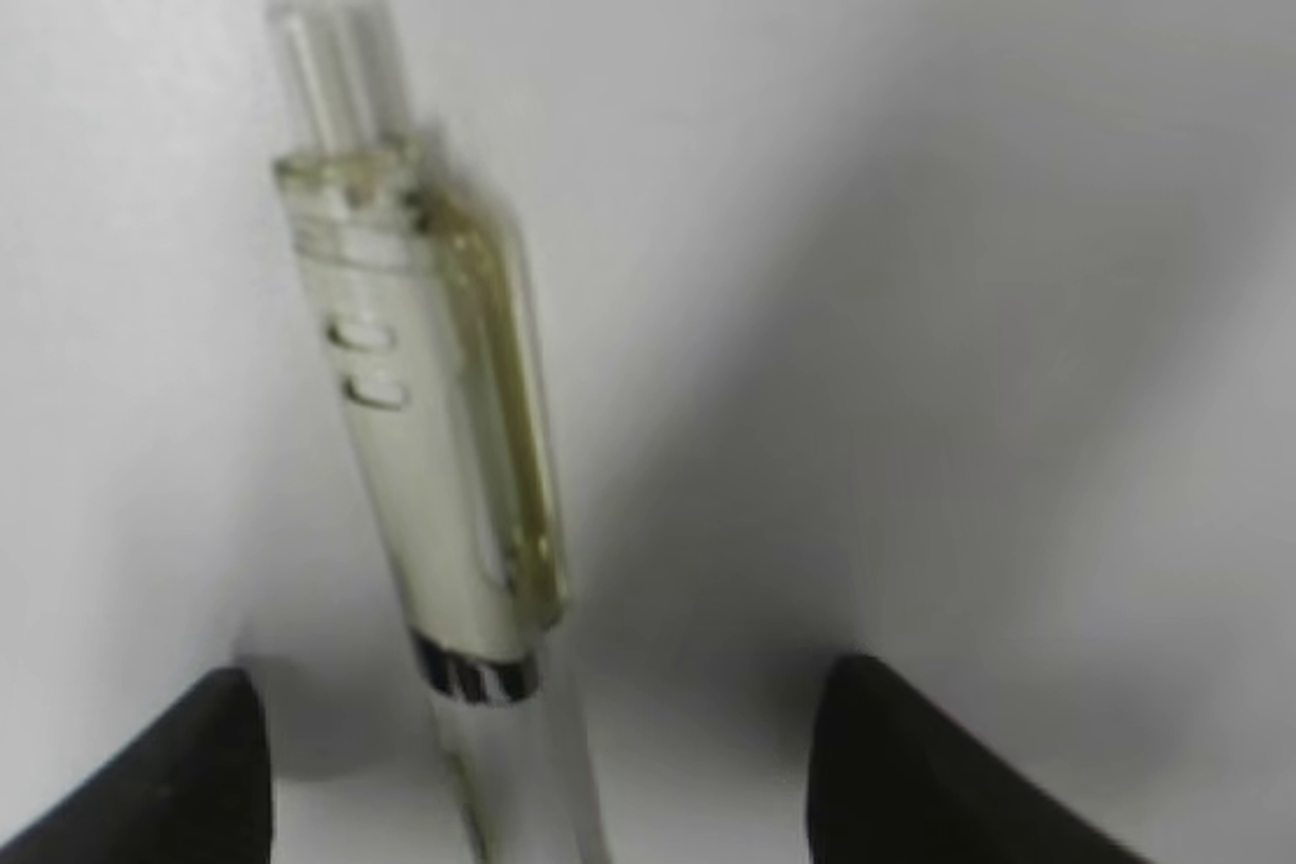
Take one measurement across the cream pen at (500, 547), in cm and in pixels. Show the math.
True size ~ 1.6 cm
Endpoints: (391, 577), (562, 531)
Size in pixels = sqrt((562 - 391)**2 + (577 - 531)**2) = 177 px
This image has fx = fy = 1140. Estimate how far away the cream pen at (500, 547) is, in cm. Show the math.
Depth = focal length * true size / size in pixels = 1140 * 1.6 / 177 = 10.3 cm
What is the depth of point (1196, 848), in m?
0.13
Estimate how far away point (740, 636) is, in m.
0.11
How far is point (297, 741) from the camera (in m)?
0.12
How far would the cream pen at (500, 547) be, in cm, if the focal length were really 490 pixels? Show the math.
Depth = focal length * true size / size in pixels = 490 * 1.6 / 177 = 4.4 cm
